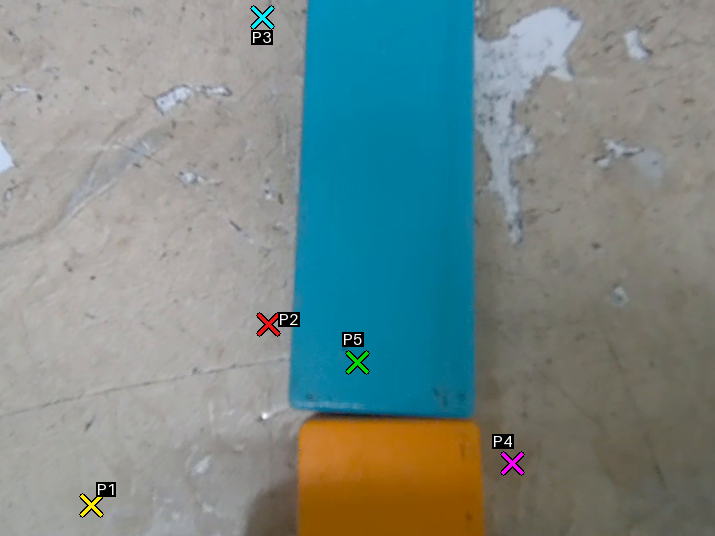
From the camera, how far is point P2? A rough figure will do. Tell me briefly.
Point P2 appears at a camera distance of 11 centimeters.
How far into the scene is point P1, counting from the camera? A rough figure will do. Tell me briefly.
Point P1 sits 11 centimeters from the camera.
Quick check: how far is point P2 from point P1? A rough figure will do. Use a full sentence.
The distance of point P2 from point P1 is about 4 centimeters.
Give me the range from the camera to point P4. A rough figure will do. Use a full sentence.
The distance from the camera to point P4 is 10 centimeters.
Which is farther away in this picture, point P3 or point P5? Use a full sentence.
Given point P3 and point P5, the farther one from the lens is point P3.
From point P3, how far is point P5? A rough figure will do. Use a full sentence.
Point P3 and point P5 sit about 7 centimeters from each other.
